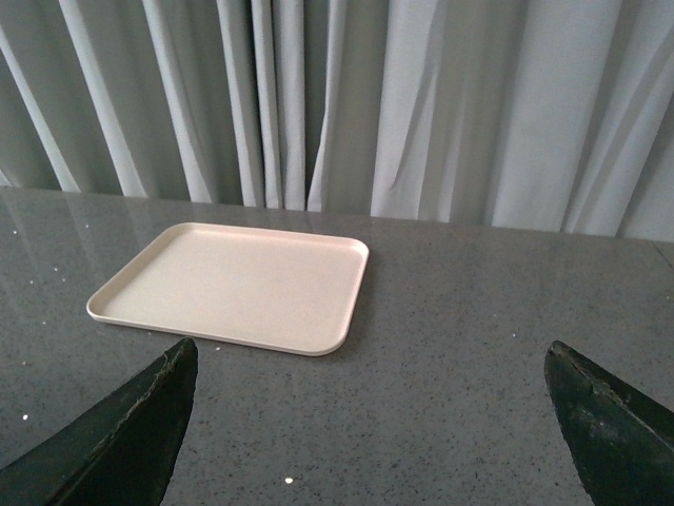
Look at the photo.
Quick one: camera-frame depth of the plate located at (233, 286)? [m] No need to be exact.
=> About 0.52 m.
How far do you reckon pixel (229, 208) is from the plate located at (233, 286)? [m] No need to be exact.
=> It comes to 0.24 m.
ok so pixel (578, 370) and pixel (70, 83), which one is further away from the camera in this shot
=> Pixel (70, 83), by depth.
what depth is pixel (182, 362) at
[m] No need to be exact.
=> 0.09 m, roughly.
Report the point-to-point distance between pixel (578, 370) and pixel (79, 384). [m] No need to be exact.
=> Approximately 0.44 m.
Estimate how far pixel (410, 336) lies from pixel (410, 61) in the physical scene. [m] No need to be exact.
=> roughly 0.34 m
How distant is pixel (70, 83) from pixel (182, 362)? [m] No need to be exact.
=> Just about 0.80 m.
